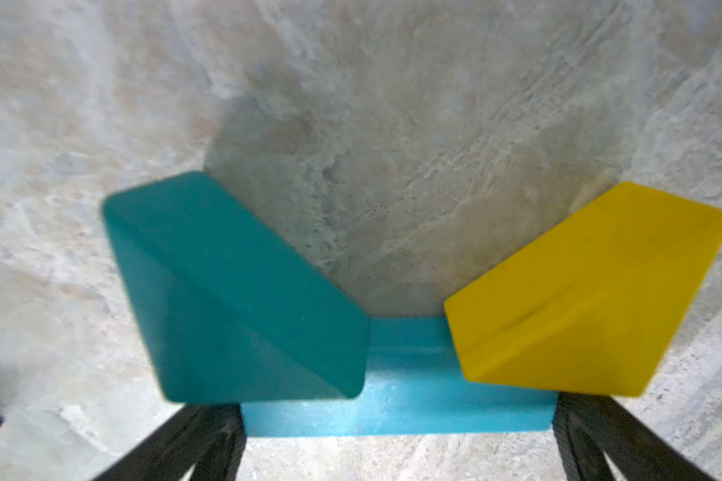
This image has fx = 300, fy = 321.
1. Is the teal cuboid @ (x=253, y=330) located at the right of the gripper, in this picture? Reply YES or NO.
NO
